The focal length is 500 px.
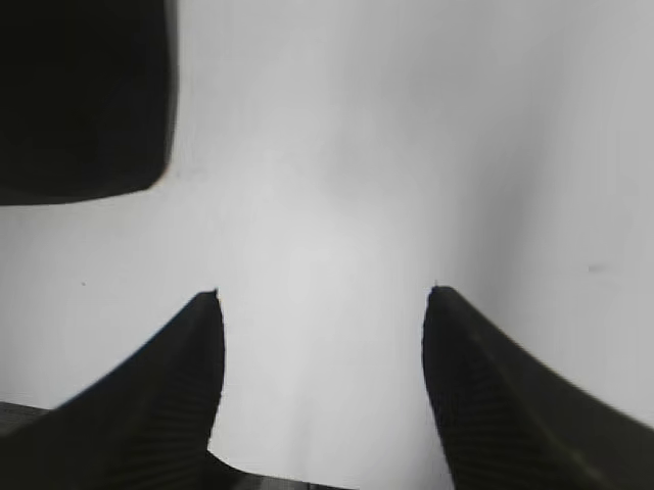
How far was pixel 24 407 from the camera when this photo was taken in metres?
0.378

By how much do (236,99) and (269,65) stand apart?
0.029m

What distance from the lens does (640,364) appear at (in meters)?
0.316

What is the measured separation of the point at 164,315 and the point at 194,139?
0.406ft

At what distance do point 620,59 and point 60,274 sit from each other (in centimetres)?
38.0

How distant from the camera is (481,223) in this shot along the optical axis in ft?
1.021

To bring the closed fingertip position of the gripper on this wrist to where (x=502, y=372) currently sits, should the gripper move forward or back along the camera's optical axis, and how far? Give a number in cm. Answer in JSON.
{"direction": "back", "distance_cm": 3.8}

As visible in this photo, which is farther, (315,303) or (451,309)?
(315,303)

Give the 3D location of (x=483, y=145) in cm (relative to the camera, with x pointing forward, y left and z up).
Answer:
(30.3, -9.3, 4.9)

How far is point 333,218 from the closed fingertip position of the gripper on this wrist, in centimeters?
20.3

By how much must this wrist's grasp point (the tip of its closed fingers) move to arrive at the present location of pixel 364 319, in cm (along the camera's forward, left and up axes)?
(21.0, -2.4, -3.6)

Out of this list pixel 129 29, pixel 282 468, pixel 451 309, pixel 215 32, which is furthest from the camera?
pixel 282 468

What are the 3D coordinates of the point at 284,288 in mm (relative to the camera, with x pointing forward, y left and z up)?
(334, 30, -41)

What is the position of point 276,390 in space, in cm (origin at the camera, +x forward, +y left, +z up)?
(34.8, 3.7, -11.4)

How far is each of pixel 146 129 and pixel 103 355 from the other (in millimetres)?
174

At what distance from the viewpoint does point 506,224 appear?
0.310 meters

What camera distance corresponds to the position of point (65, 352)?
362 millimetres

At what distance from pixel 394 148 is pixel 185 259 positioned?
157 millimetres

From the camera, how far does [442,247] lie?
12.47 inches

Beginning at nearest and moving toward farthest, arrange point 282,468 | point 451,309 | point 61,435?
point 61,435 < point 451,309 < point 282,468

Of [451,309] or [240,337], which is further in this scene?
[240,337]

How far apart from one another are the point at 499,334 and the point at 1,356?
39.3cm

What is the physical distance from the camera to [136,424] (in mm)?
69

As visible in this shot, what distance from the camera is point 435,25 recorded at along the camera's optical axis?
0.970 ft

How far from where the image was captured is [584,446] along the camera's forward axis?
63mm

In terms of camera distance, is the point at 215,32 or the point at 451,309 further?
the point at 215,32

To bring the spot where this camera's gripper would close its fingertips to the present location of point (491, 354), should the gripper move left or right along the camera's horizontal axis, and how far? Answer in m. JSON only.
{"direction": "right", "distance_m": 0.029}
